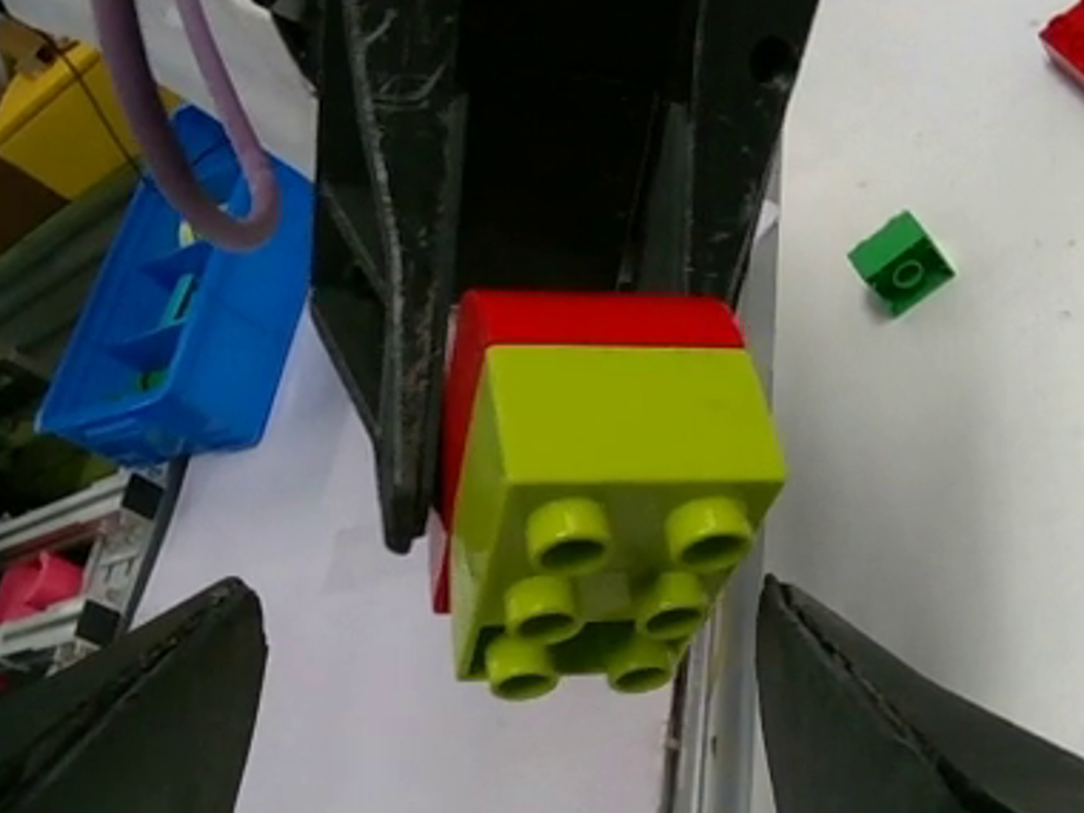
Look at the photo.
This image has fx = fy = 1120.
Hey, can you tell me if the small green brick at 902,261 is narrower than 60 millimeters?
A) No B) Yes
B)
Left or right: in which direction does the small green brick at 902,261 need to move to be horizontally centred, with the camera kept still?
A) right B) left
B)
